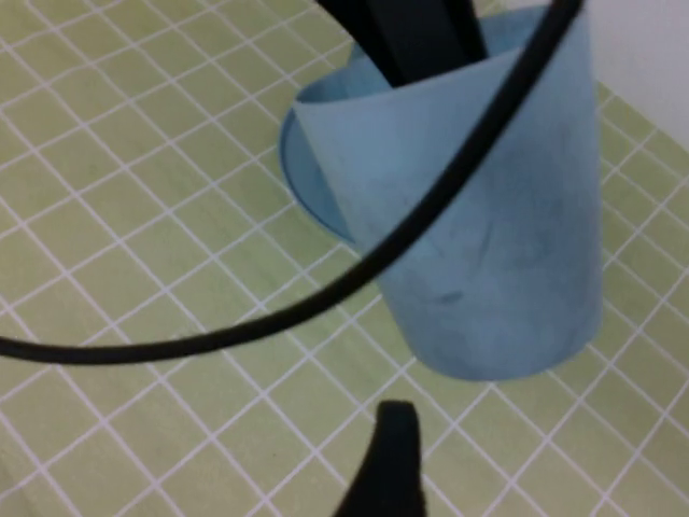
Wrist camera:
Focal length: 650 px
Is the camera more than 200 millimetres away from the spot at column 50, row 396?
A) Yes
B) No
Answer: A) Yes
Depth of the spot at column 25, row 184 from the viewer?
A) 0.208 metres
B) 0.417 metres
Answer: B) 0.417 metres
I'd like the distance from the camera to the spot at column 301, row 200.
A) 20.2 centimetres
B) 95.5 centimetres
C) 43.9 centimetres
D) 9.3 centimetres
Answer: C) 43.9 centimetres
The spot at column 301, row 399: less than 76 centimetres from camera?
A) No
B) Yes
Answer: B) Yes
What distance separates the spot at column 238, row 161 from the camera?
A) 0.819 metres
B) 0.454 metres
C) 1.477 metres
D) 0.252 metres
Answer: B) 0.454 metres
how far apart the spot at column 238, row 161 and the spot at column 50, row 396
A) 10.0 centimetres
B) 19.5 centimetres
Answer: B) 19.5 centimetres
